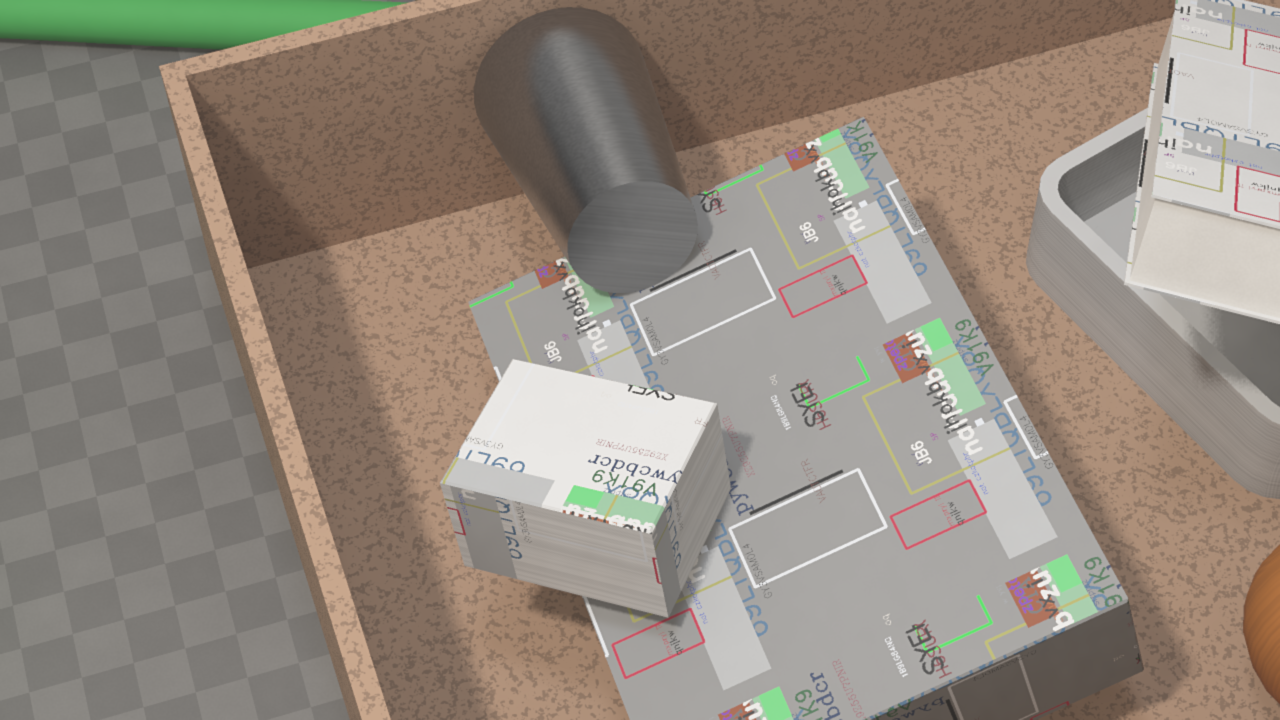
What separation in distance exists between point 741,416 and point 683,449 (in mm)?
63

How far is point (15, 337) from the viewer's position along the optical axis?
947 mm

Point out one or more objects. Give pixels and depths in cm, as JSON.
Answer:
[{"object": "box", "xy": [588, 486], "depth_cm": 75.7}]

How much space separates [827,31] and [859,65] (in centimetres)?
3.1

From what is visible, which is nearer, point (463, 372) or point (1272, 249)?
point (1272, 249)

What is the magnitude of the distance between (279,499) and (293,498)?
146mm

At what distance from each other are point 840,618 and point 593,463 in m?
0.097

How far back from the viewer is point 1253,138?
2.584 feet

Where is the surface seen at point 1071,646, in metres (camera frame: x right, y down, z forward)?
(0.140, 0.093, 0.761)

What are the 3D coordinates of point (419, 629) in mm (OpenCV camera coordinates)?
(-81, 99, 860)

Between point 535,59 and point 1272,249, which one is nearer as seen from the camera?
point 1272,249

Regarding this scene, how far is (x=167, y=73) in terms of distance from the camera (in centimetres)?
86.8

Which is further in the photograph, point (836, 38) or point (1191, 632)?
point (836, 38)

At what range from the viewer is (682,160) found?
0.995 metres

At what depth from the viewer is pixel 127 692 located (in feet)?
2.788

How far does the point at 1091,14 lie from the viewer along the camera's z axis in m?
1.020

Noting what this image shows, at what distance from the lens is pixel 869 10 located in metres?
0.969

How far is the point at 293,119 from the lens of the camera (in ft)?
2.967
